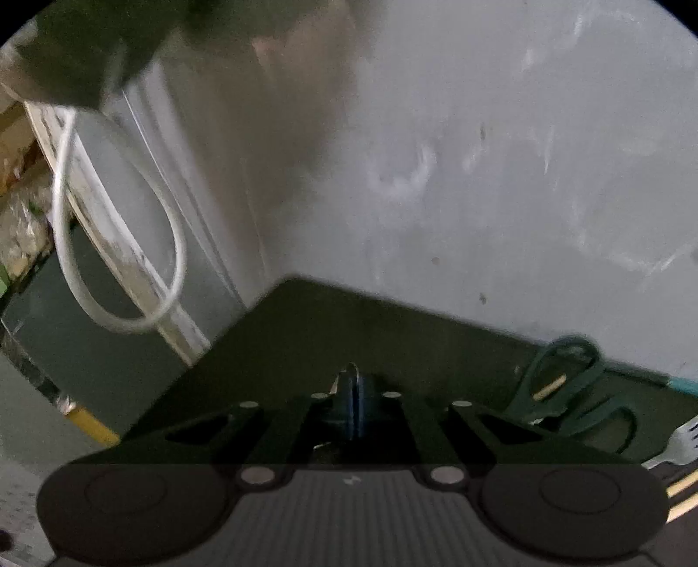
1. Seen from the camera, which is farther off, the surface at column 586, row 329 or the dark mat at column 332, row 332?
dark mat at column 332, row 332
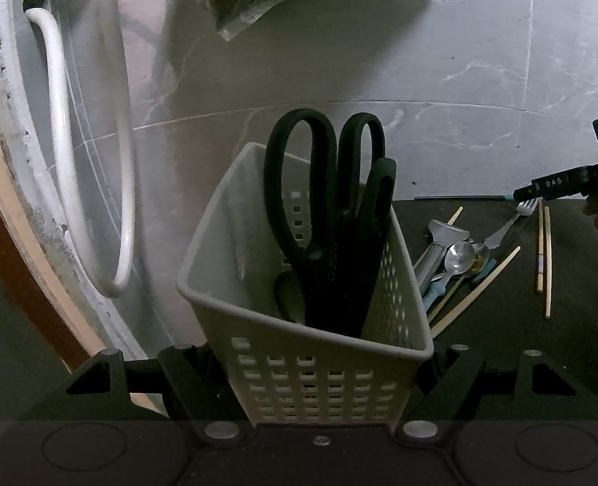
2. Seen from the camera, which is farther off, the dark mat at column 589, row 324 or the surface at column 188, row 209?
surface at column 188, row 209
